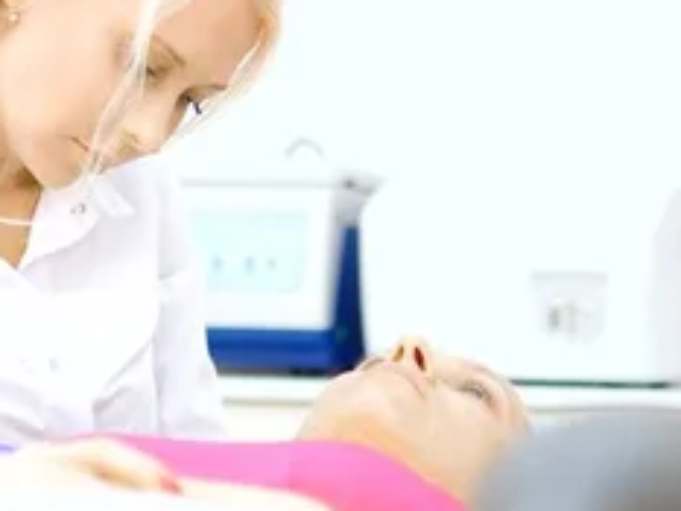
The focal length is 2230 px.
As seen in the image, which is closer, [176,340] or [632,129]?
[176,340]

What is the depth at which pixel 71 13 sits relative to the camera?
4.78 ft

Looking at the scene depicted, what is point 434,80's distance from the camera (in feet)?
12.1

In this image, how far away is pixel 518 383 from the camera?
321cm

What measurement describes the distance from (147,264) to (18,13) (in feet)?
0.77

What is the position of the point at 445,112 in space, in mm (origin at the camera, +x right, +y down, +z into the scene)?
(173, -236, 3675)

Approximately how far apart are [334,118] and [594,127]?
1.41 ft

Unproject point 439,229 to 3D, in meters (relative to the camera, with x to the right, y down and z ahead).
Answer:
(0.14, -0.04, 3.22)

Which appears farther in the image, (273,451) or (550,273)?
(550,273)

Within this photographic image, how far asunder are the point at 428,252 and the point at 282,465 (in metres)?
2.04

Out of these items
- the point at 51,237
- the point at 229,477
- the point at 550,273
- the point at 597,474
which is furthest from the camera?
the point at 550,273

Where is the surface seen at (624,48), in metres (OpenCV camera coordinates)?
(0.46, -0.34, 3.63)

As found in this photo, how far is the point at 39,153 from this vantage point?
1496mm

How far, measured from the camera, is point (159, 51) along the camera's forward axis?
1447mm

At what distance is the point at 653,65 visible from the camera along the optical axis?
3.62 meters

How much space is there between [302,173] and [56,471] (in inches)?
94.0

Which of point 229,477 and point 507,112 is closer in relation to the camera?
point 229,477

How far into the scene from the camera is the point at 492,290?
127 inches

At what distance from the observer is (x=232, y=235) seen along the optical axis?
3289 millimetres

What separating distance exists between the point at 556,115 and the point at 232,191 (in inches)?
24.8

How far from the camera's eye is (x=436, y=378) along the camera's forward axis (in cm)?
163

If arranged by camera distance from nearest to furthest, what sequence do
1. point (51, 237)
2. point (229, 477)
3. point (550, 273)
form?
1. point (229, 477)
2. point (51, 237)
3. point (550, 273)

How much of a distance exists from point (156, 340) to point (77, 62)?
294mm
